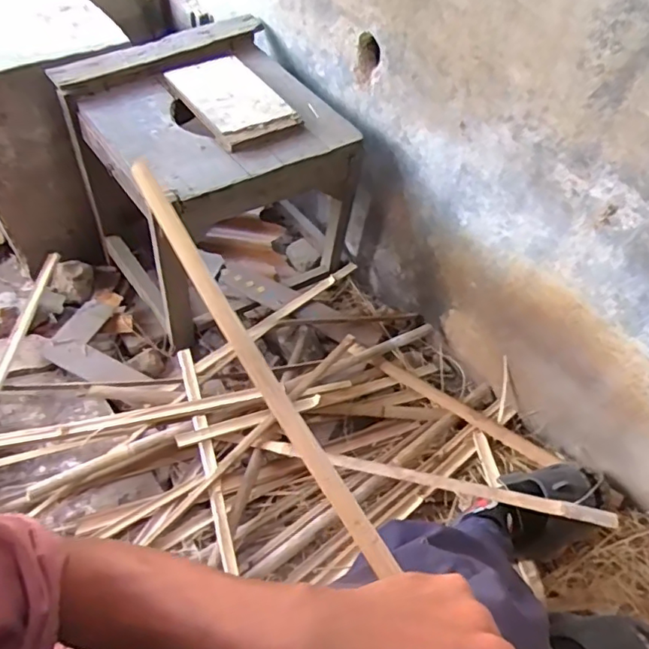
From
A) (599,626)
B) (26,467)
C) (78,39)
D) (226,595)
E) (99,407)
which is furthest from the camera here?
(78,39)

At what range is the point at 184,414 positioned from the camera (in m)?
1.018

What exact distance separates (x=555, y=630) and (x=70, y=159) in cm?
117.9

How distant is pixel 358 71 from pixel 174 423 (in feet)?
2.440

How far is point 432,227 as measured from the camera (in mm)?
1085

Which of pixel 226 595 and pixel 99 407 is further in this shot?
pixel 99 407

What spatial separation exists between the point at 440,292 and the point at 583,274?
34.8 cm

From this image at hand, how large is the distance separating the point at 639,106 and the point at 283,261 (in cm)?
88.2

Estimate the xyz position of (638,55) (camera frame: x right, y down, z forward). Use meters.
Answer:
(0.369, -0.317, 0.655)

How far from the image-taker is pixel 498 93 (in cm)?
83.4

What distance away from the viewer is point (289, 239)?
1424 millimetres

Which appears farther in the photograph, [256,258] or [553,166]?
[256,258]

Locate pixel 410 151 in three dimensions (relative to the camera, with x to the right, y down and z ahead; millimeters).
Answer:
(159, -321, 1033)

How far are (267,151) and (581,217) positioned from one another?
0.527 metres

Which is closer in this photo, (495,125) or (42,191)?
(495,125)

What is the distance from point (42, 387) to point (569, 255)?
38.51 inches

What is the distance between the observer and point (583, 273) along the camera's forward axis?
2.830ft

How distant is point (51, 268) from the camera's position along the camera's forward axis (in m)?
1.259

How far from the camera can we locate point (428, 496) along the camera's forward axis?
102.1 centimetres

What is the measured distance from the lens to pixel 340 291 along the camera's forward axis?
1327 mm

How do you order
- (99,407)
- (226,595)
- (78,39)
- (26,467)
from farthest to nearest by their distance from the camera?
(78,39), (99,407), (26,467), (226,595)

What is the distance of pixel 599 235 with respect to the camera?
80.7cm

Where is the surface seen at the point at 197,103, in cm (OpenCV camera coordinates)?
(-23.1, -40.3, 101.6)
